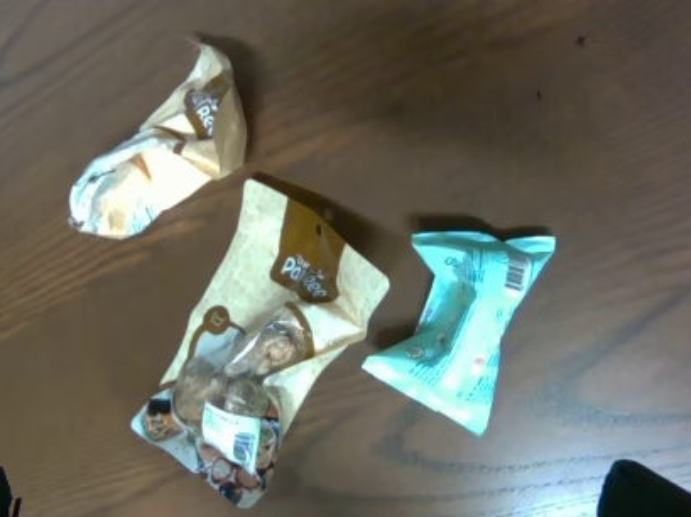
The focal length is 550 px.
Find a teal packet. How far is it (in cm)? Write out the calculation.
Position in the image: (441, 365)
Endpoints: (422, 402), (486, 235)
Span in the image = √((486 - 422)² + (402 - 235)²) = 179 px
Actual span ≈ 11.2 cm
Depth = focal length · actual span / span in the image = 550 · 11.2 / 179 = 34.4 cm
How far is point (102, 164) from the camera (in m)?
0.416
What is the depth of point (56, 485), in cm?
52.3
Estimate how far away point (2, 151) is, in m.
0.553
